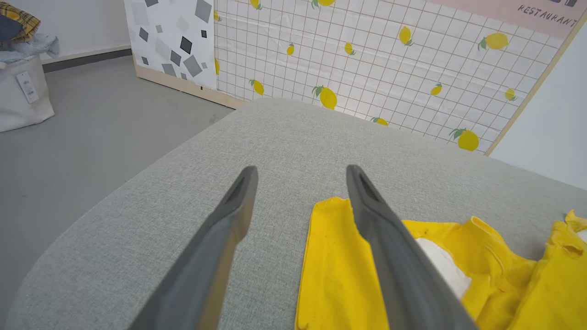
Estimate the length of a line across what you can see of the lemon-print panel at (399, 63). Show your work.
Real size ~ 120.8 cm
Edge pixels: (215, 23), (528, 92)
Size in pixels = sqrt((528 - 215)**2 + (92 - 23)**2) = 321 px
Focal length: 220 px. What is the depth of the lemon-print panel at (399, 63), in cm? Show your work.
Depth = focal length * real size / size in pixels = 220 * 120.8 / 321 = 82.8 cm
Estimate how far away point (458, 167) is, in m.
0.350
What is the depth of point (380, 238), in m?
0.071
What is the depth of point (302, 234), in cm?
21.4
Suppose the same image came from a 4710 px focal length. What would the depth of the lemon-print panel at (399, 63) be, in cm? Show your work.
Depth = focal length * real size / size in pixels = 4710 * 120.8 / 321 = 1772.5 cm
